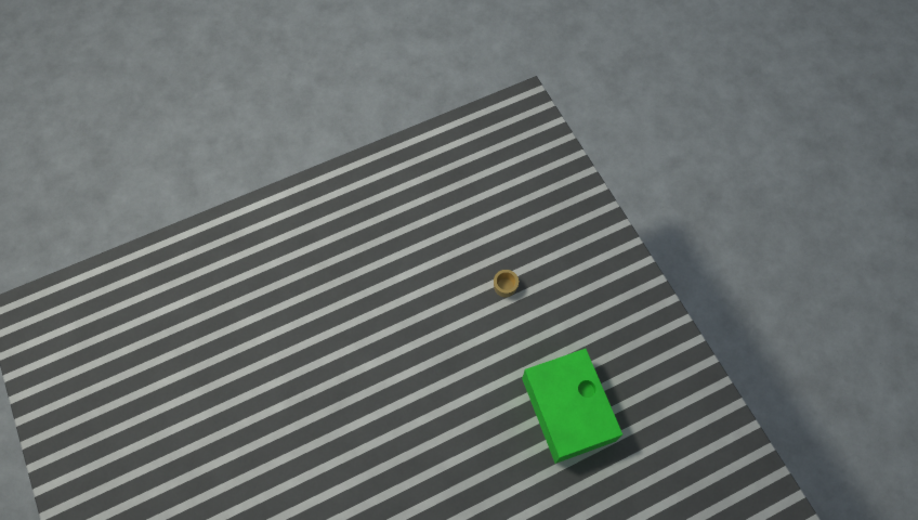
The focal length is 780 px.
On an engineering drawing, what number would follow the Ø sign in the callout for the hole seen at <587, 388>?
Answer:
2 cm.
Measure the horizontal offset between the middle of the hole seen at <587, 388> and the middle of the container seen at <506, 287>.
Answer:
18 cm.
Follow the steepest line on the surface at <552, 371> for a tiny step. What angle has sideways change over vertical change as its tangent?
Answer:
90 degrees.
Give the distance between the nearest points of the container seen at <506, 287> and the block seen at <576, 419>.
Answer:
11 cm.
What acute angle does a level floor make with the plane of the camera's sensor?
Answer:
23 degrees.
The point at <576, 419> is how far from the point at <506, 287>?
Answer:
21 cm.
